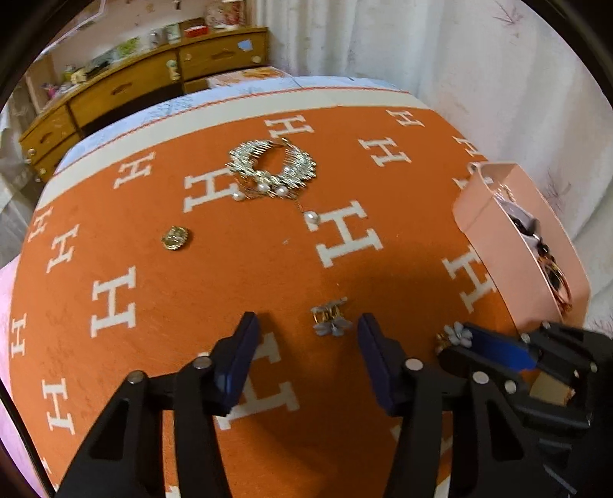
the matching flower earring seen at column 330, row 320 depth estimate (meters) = 0.126
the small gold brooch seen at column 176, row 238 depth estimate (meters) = 0.146
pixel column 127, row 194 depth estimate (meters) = 0.170
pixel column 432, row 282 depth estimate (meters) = 0.146
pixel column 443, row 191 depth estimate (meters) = 0.195
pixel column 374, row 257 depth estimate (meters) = 0.153
